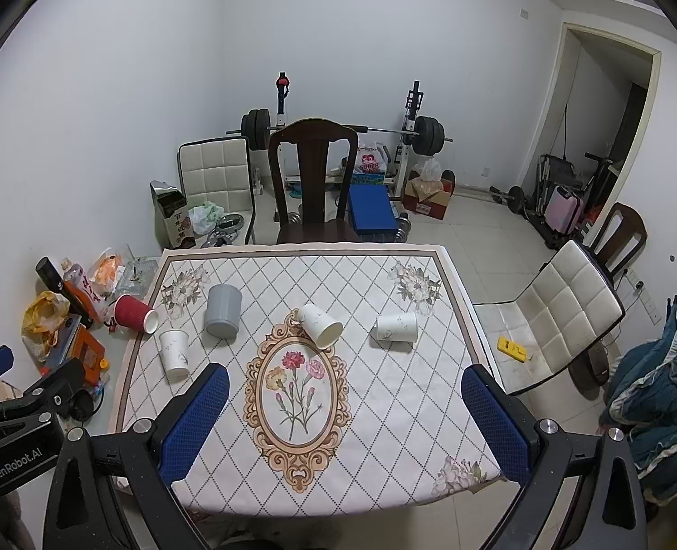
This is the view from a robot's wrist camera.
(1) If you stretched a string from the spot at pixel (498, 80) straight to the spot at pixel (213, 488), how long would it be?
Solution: Looks like 316 cm.
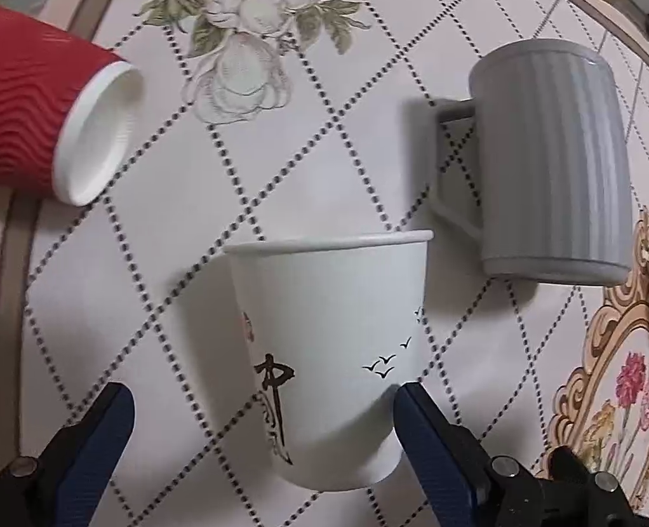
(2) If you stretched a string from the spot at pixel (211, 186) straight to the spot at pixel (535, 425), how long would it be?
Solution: Looks like 23 cm.
